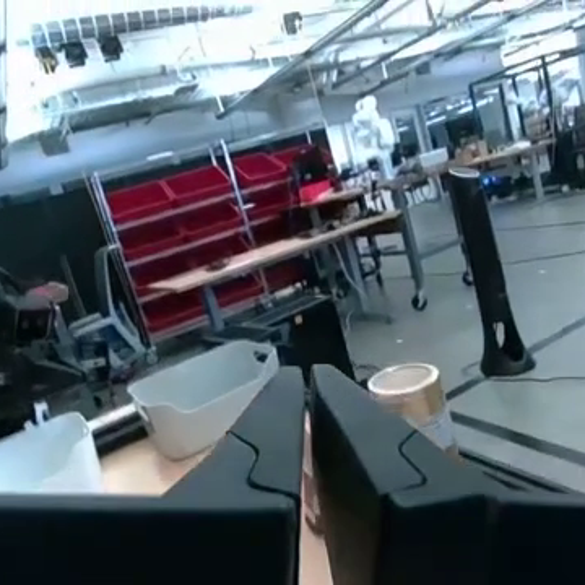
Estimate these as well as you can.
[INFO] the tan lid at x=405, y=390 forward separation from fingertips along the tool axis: 26.1 cm.
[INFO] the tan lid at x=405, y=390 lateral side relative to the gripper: Right.
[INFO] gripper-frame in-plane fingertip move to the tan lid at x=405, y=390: 10.7 cm right, 15.7 cm down.
